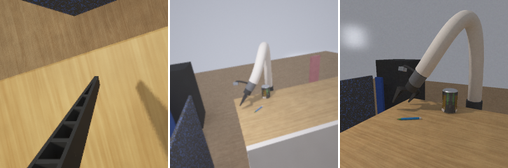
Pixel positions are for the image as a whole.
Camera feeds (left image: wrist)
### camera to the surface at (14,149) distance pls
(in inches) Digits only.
10.9

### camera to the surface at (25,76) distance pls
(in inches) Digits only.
10.1

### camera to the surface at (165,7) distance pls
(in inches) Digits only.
34.6

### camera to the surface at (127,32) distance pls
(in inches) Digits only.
39.2

